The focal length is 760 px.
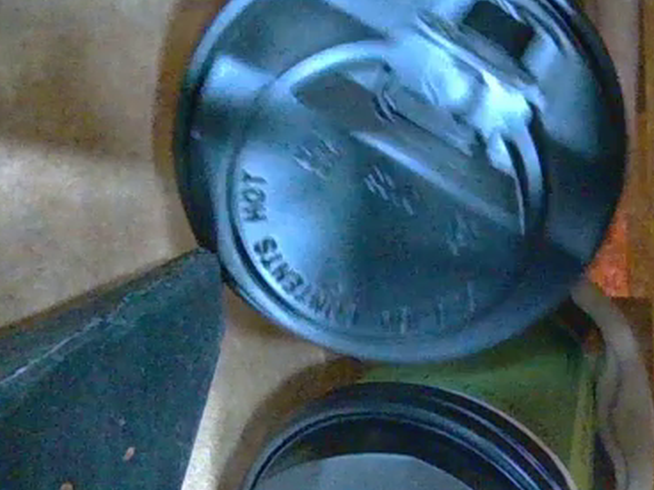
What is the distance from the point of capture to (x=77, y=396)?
0.105 meters

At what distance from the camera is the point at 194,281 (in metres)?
0.142

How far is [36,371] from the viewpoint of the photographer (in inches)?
3.85

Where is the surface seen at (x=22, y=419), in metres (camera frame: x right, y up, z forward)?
(-0.033, -0.019, 0.094)

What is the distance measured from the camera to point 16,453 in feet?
0.306

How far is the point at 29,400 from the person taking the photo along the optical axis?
0.313 feet

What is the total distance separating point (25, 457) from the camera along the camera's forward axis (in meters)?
0.095

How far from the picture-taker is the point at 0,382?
0.306ft

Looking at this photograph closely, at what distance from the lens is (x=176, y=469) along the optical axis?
0.136 metres

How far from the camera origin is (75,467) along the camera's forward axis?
106mm
